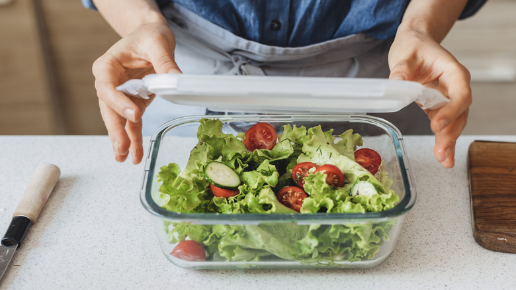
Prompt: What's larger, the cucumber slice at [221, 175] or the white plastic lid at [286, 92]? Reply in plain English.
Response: Between the cucumber slice at [221, 175] and the white plastic lid at [286, 92], the one that would be longer end to end is the white plastic lid.

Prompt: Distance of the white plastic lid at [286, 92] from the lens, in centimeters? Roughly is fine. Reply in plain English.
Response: The camera sees the white plastic lid at [286, 92] at a depth of 51cm.

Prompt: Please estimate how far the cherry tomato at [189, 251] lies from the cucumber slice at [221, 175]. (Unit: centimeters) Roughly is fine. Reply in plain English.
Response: Measured in 3D, the distance from the cherry tomato at [189, 251] to the cucumber slice at [221, 175] is 7cm.

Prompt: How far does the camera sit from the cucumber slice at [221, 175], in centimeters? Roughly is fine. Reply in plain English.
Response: From where the picture was taken, the cucumber slice at [221, 175] is about 58cm away.

